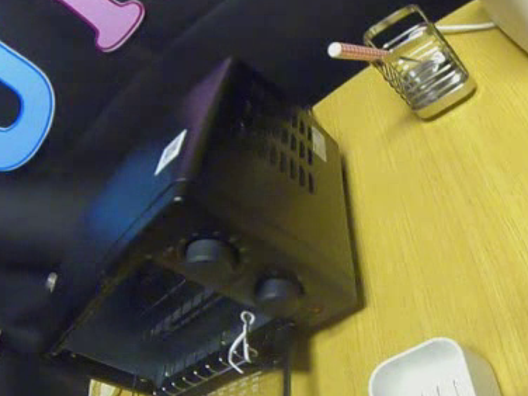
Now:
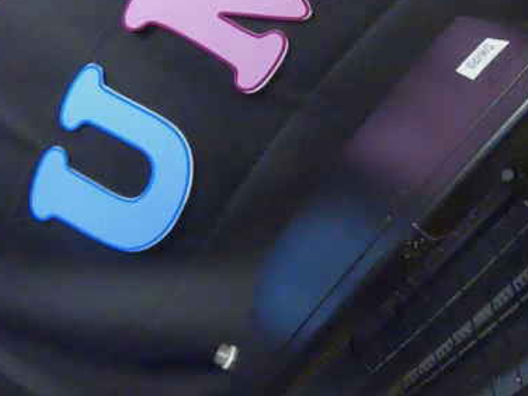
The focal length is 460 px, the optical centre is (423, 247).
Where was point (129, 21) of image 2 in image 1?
out of view
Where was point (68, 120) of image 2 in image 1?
out of view
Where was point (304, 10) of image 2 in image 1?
out of view
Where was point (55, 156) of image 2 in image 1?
out of view
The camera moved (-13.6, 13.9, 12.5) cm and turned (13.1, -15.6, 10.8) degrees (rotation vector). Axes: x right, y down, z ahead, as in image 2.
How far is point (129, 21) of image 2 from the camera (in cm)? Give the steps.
In image 1: out of view, so can't triangulate
Estimated depth ≈ 55.0 cm
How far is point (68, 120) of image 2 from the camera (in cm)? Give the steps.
In image 1: out of view, so can't triangulate
Estimated depth ≈ 60.4 cm
